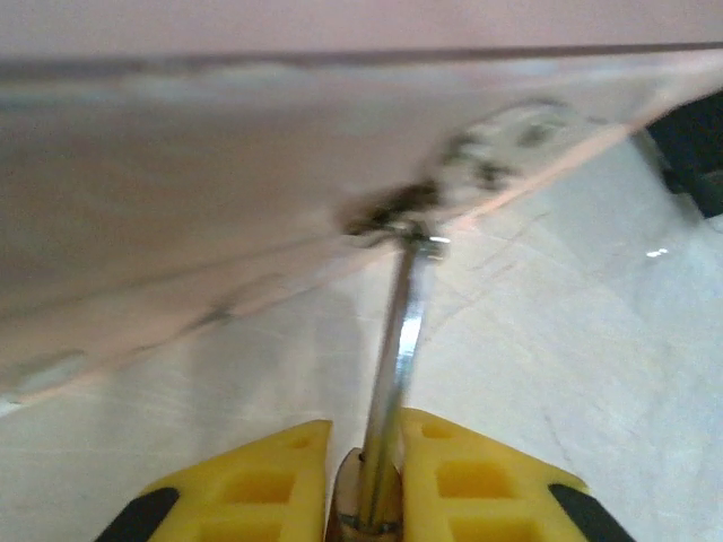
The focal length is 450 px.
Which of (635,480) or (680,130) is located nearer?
(635,480)

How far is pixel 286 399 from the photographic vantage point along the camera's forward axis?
105 millimetres

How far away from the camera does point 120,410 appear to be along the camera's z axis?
0.088m

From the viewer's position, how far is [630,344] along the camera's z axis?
0.181 metres

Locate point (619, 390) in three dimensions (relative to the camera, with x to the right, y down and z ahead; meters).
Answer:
(0.101, 0.045, 0.167)

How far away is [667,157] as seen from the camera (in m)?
0.241

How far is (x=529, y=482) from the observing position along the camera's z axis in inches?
2.55

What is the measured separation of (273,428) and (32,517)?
4.6 centimetres

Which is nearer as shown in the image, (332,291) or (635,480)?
(332,291)

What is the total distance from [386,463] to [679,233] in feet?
0.809

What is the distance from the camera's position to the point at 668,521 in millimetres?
154

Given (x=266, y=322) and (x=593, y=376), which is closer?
(x=266, y=322)

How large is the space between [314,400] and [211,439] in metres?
0.025

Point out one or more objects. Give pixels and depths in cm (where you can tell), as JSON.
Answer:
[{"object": "pink tin", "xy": [226, 147]}, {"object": "brass padlock", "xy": [356, 497], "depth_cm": 7.4}]

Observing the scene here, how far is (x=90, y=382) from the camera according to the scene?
8.8 cm

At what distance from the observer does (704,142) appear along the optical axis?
225 millimetres

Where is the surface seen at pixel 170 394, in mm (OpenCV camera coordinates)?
(-39, 26, 94)

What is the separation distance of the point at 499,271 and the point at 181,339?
0.109 m
